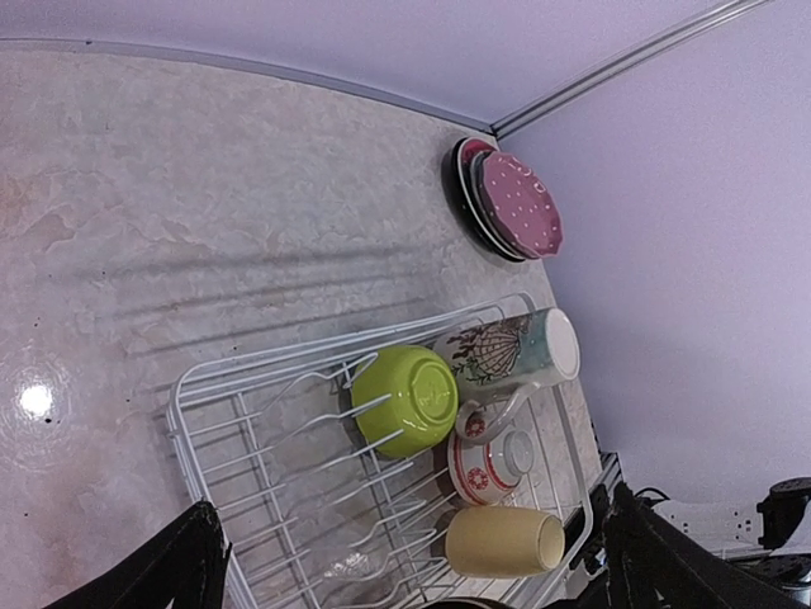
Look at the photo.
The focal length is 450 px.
Prompt: The rack at 333,525 is fixed in place; which horizontal direction should the pale yellow mug at 494,539 be shifted to reach it?
Response: Left.

Prompt: To reach the pale yellow mug at 494,539, does the gripper need to move down or up in the image?
Response: Down.

Prompt: which way to slide the tall cream printed mug at 502,360 so it lines up with the gripper, left or right in the photo?
Response: Left.

Prompt: Is the gap between the gripper fingertips and the lime-green bowl at 421,406 larger than 20 centimeters, measured in a straight line? Yes or no?
Response: Yes.

Prompt: Moving 7.7 centimeters along the pointing direction, do the gripper's fingertips overshoot the rack at 333,525? Yes or no?
Response: No.

Prompt: Quick one: down or up in the image to get the gripper lined up with the rack at 333,525?
Response: Down.

